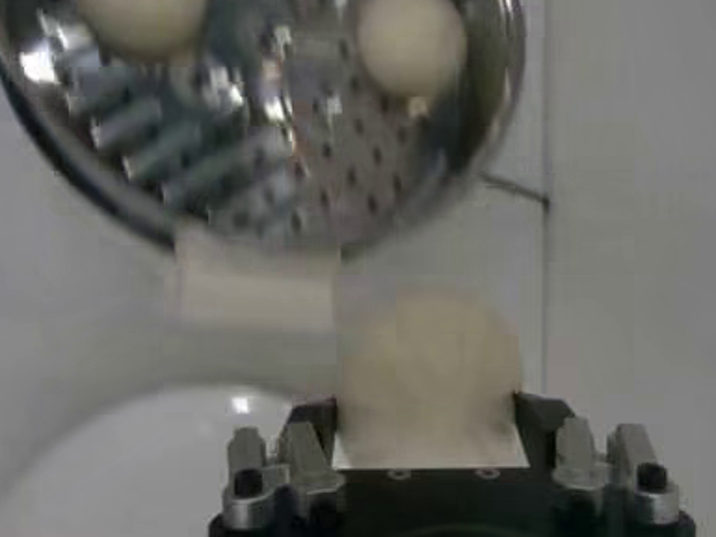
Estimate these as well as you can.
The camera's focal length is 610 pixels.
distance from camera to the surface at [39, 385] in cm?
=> 45.5
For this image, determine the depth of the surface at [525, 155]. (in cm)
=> 63.2
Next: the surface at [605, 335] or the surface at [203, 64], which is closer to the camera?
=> surface at [203, 64]
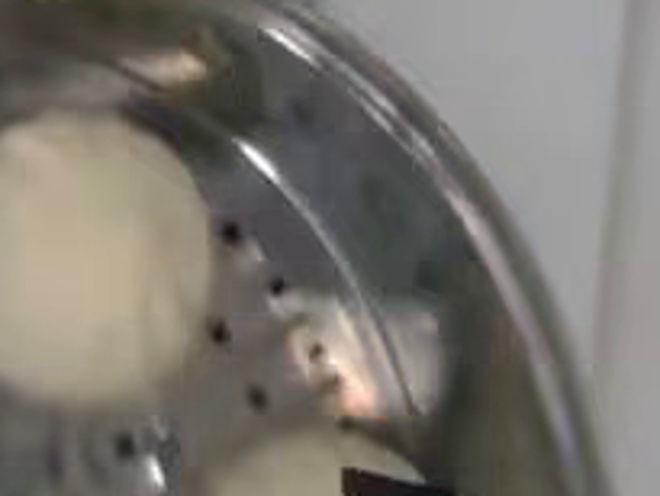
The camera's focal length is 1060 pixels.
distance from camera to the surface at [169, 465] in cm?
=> 29.8
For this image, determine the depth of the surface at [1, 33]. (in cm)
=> 26.3
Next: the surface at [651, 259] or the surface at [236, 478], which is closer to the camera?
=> surface at [236, 478]
